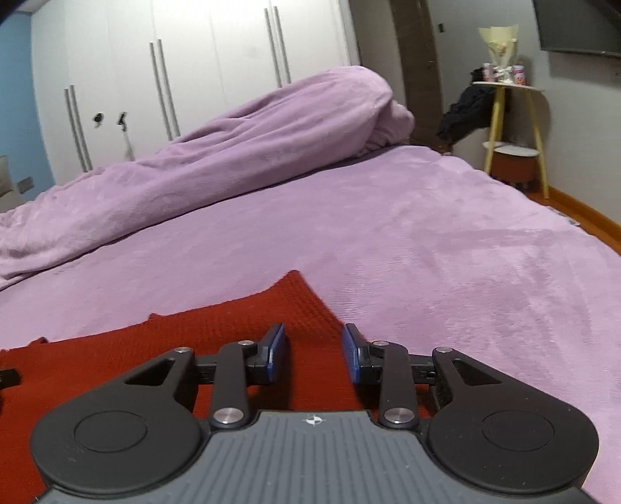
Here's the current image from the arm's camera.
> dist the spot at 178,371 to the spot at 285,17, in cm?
Approximately 206 cm
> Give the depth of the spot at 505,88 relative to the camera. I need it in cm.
Approximately 131 cm
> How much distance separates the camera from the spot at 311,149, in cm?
Approximately 50 cm
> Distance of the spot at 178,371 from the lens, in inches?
Approximately 3 in
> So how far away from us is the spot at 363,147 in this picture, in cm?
Approximately 58 cm
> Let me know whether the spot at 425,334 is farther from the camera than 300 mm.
No
